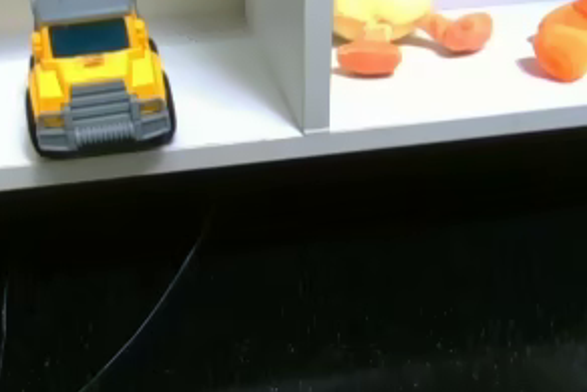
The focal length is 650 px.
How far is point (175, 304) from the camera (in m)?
0.353
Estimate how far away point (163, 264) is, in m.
0.384
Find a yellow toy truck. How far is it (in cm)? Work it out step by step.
Location: (101, 107)
Opposite edges: (30, 63), (156, 47)
Apparent size = √((156 - 30)² + (63 - 47)²) = 127 px
Real size ≈ 5.4 cm
Distance from the camera = focal length × real size / apparent size = 650 × 5.4 / 127 = 27.6 cm
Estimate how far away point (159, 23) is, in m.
0.441
